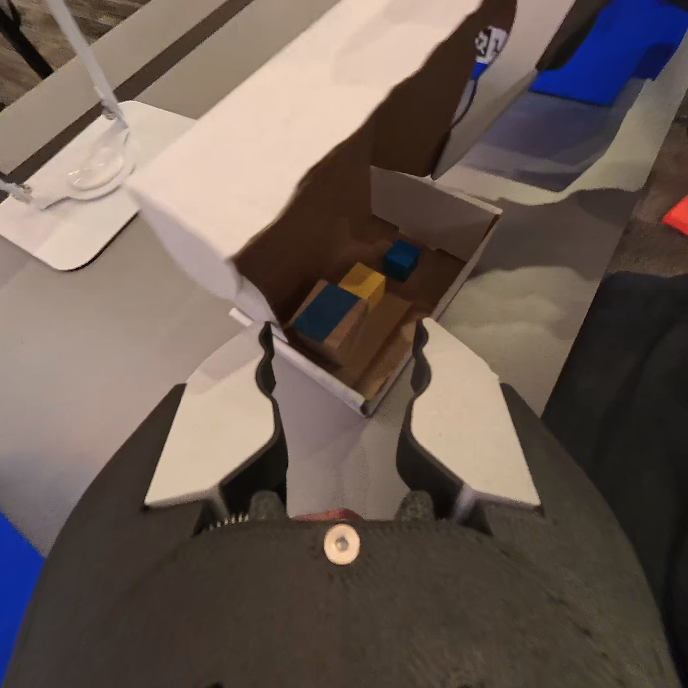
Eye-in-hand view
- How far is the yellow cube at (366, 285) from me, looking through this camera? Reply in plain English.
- The range from the camera to the yellow cube at (366, 285) is 20.3 centimeters.
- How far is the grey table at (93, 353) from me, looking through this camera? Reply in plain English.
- The range from the camera to the grey table at (93, 353) is 24.9 centimeters.
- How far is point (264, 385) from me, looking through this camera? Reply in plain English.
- The range from the camera to point (264, 385) is 9.7 centimeters.
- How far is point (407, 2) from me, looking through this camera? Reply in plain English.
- The range from the camera to point (407, 2) is 9.7 centimeters.
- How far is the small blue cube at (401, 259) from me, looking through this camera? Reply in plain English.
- The range from the camera to the small blue cube at (401, 259) is 22.0 centimeters.
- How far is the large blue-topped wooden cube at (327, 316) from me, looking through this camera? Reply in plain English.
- The range from the camera to the large blue-topped wooden cube at (327, 316) is 18.4 centimeters.
